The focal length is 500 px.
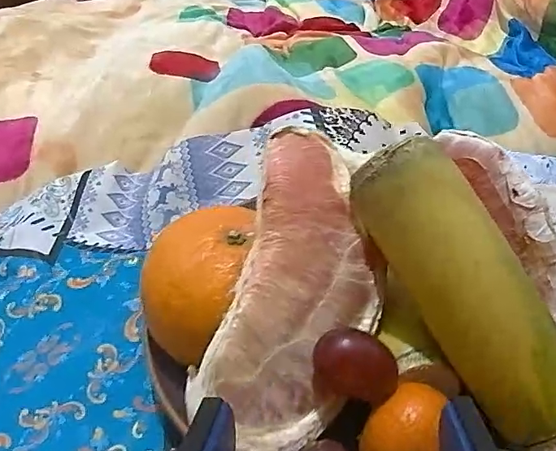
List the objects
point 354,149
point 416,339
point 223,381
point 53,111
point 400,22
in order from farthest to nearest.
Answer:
point 400,22 → point 53,111 → point 354,149 → point 416,339 → point 223,381

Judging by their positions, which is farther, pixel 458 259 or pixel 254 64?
pixel 254 64

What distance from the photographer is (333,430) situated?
0.469 feet

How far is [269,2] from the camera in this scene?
94.4cm

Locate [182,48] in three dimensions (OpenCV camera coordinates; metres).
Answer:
(-0.127, -0.230, 0.612)

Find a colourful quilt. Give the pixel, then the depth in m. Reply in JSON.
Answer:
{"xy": [337, 85], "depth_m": 0.524}

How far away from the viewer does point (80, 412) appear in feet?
0.600

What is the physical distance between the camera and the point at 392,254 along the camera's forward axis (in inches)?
6.15

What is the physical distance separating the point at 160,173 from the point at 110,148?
79 mm

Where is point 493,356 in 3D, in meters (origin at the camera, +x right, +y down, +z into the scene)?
(0.063, 0.038, 0.133)

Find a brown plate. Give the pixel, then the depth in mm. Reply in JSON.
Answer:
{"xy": [173, 401], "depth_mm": 162}

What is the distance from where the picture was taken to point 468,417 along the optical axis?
0.321ft

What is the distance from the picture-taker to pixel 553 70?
548 millimetres

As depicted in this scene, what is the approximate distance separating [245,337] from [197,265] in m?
0.037

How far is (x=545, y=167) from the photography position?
469 millimetres

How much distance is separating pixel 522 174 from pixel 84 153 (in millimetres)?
381

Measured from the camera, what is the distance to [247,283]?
0.479 ft

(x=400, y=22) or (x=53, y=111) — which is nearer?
(x=53, y=111)

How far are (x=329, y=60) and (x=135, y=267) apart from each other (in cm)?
43.6
